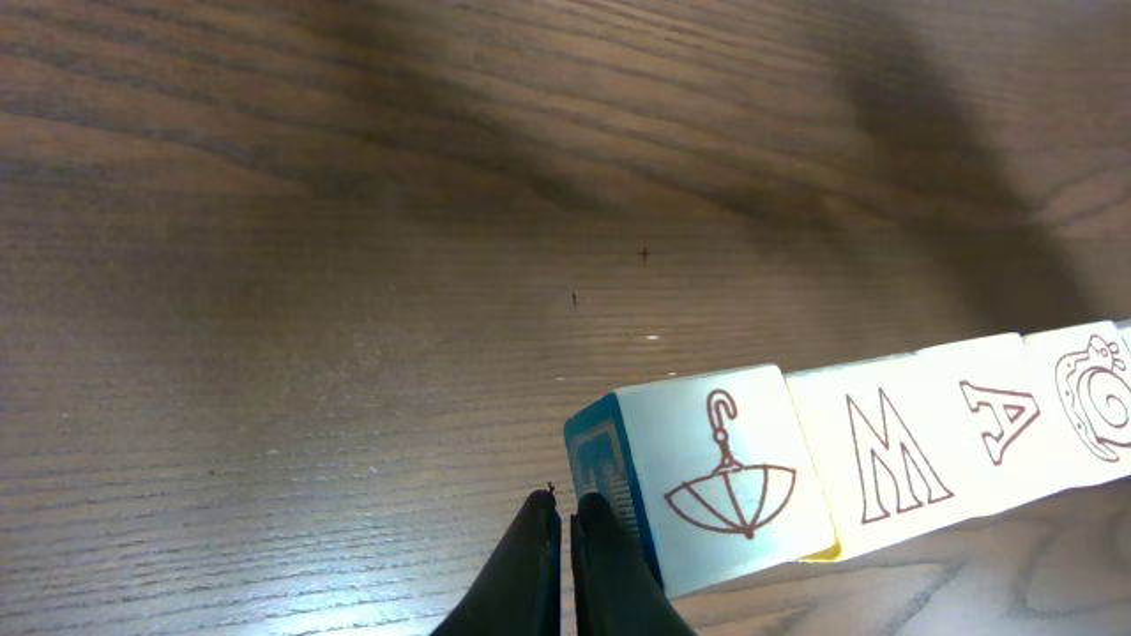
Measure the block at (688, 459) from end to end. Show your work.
True size ~ 3.0 cm
Endpoints: (664, 383), (726, 580)
Size in pixels = sqrt((726 - 664)**2 + (580 - 383)**2) = 207 px
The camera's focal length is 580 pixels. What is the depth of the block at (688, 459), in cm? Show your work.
Depth = focal length * true size / size in pixels = 580 * 3.0 / 207 = 8.4 cm
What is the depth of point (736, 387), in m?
0.096
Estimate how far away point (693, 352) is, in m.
0.248
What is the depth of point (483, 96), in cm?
22.1
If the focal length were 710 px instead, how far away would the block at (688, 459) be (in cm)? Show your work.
Depth = focal length * true size / size in pixels = 710 * 3.0 / 207 = 10.3 cm
